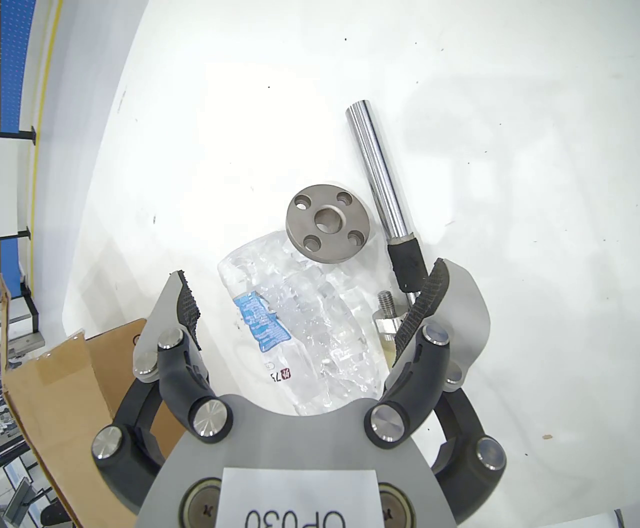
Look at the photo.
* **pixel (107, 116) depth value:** 136.7cm
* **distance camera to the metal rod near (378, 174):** 14.6cm
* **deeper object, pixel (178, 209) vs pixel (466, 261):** pixel (178, 209)
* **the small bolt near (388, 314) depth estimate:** 16.0cm
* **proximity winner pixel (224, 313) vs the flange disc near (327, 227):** the flange disc near (327, 227)
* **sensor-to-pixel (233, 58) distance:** 19.2cm
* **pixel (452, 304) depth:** 7.2cm
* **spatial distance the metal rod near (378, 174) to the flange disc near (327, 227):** 4.6cm
